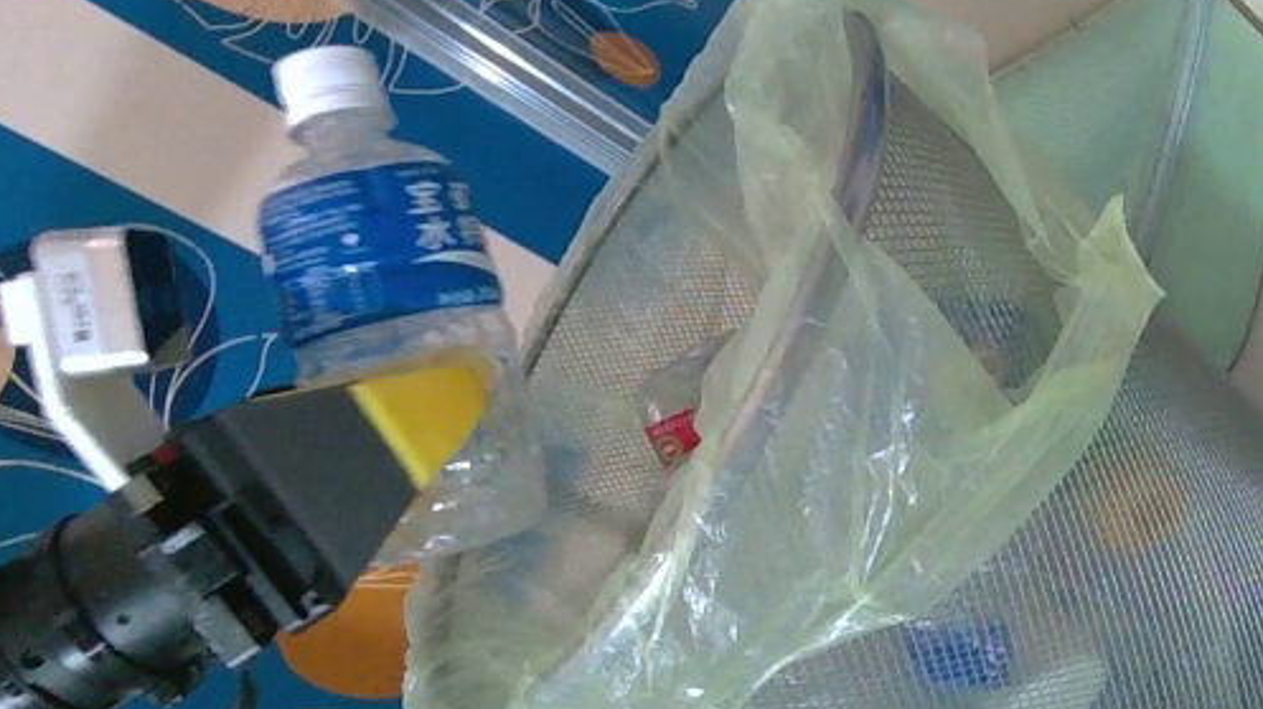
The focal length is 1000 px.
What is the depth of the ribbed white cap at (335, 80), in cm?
30.4
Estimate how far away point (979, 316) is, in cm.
24.6
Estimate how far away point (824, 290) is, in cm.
22.0
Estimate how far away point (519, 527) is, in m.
0.405
